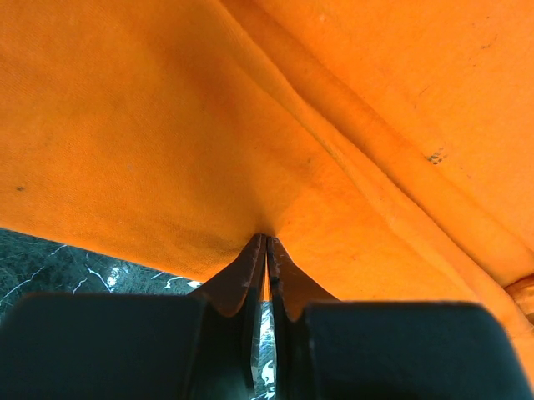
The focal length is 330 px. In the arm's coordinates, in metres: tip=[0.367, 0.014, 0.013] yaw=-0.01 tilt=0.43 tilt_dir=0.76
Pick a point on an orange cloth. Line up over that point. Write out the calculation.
Orange cloth: at (173, 129)
Spot straight below the gripper: (262, 242)
Error right in the picture: about -0.033 m
Error up in the picture: about 0.059 m
Picture right, in the arm's axes = (cos(yaw), sin(yaw)) = (cos(-0.01), sin(-0.01)) = (1.000, -0.010)
Picture up, in the arm's axes = (-sin(yaw), cos(yaw)) = (0.010, 1.000)
Move = error right * picture right + error up * picture up = -0.033 * (1.000, -0.010) + 0.059 * (0.010, 1.000) = (-0.032, 0.059) m
Target = tip + move = (0.367, 0.014) + (-0.032, 0.059) = (0.335, 0.073) m
Length of the move = sqrt((-0.032)^2 + 0.059^2) = 0.067 m
Already lined up (within 0.02 m)? 0.067 >= 0.02, so no
